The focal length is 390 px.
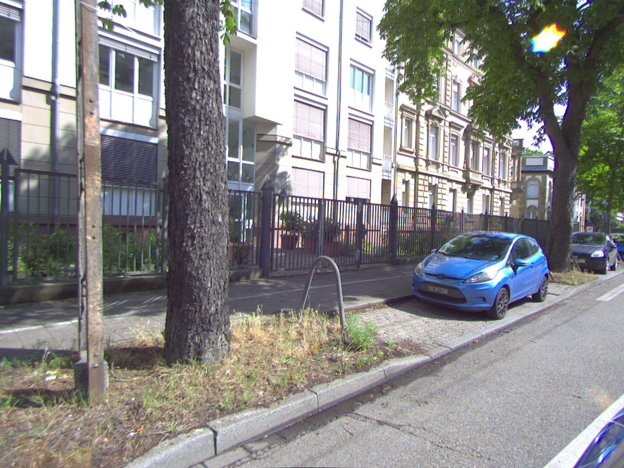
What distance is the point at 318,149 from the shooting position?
18843mm

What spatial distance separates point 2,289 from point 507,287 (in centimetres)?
814

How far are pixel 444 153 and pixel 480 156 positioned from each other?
18.6ft

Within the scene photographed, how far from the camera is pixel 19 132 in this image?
1063 centimetres

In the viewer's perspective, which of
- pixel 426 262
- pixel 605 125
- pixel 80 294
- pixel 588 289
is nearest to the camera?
pixel 80 294

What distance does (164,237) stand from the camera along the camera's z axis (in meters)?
13.3

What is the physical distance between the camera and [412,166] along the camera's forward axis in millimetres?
24101

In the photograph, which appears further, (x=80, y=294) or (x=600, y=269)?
(x=600, y=269)

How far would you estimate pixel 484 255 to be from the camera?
28.8 ft

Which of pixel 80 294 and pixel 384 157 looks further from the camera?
pixel 384 157

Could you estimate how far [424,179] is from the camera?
25.1 meters

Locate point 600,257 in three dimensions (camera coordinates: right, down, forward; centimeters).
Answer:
(1032, 83, 1388)

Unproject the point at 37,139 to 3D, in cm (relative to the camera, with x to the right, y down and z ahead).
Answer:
(-773, -255, 1086)

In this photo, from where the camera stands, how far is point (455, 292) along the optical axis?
22.0 ft

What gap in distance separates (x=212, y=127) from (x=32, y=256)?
16.3ft

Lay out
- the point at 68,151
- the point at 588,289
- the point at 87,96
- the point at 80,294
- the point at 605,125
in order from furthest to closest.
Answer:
1. the point at 605,125
2. the point at 68,151
3. the point at 588,289
4. the point at 80,294
5. the point at 87,96

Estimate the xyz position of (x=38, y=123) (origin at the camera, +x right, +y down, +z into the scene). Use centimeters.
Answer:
(-771, -300, 1085)

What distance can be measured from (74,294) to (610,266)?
1646 cm

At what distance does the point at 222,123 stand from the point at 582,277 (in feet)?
38.9

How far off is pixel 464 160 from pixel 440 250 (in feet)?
78.7

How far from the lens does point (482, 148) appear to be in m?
31.5

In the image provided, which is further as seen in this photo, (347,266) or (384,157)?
(384,157)

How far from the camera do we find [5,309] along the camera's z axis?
219 inches
